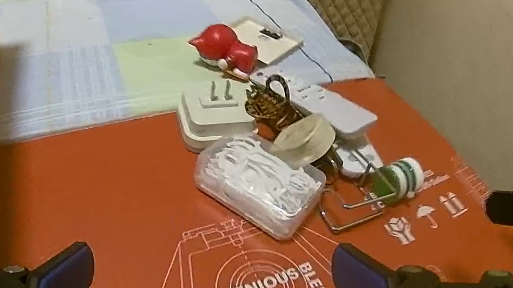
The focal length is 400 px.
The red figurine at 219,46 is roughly 1.6 inches across.
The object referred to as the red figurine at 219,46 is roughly 2.6 inches long.
